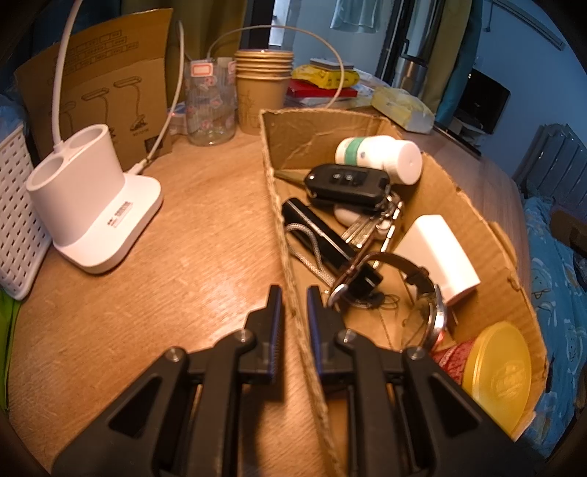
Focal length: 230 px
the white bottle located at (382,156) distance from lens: 15.3 cm
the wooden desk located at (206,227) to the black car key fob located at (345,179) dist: 11.1 cm
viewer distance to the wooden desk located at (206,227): 16.3 cm
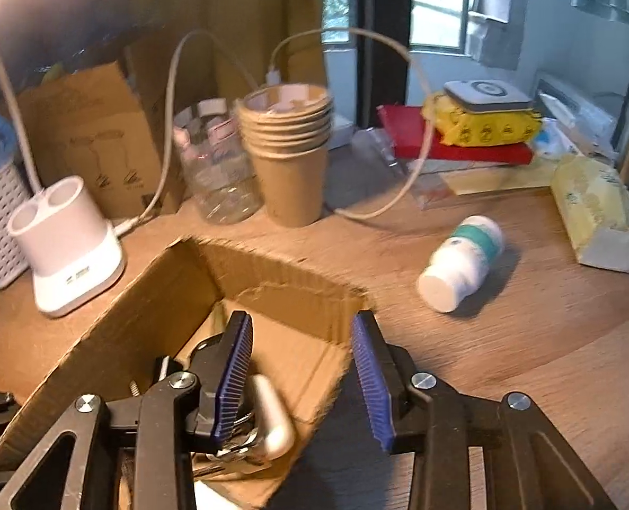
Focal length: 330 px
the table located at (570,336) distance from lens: 19.7 cm
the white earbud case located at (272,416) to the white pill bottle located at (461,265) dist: 15.3 cm
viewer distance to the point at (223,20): 28.2 cm
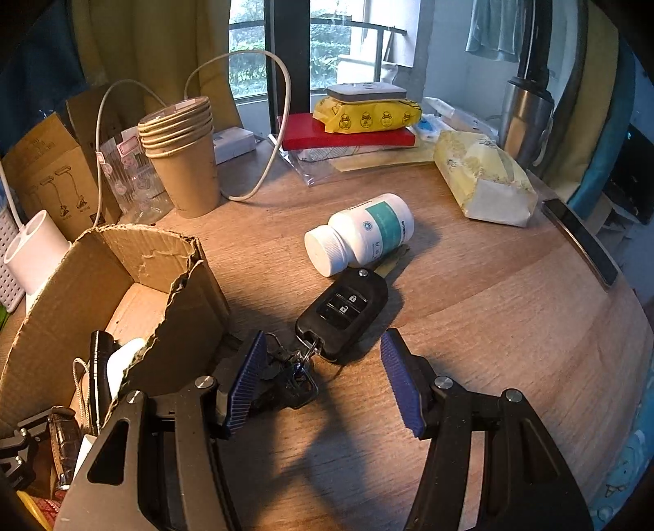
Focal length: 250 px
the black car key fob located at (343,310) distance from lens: 14.9 cm
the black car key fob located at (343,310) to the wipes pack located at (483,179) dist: 18.0 cm
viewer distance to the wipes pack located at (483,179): 19.1 cm
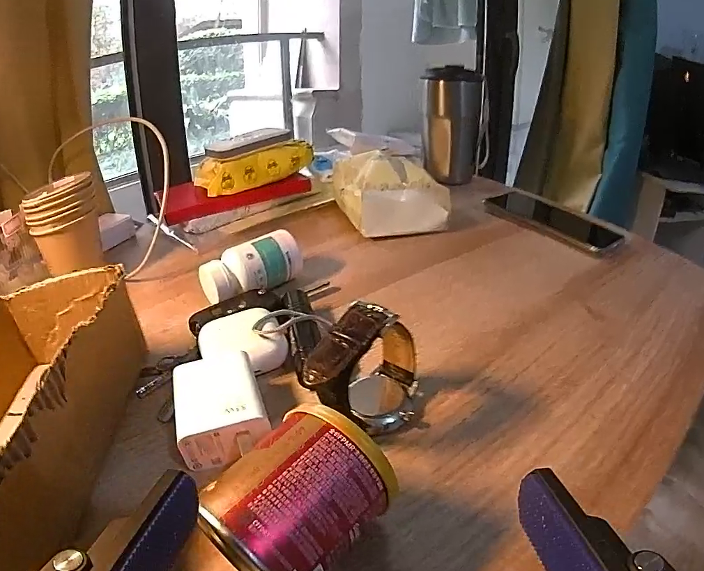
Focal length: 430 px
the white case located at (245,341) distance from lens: 25.1 cm
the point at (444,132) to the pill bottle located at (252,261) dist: 36.4 cm
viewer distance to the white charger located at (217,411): 19.4 cm
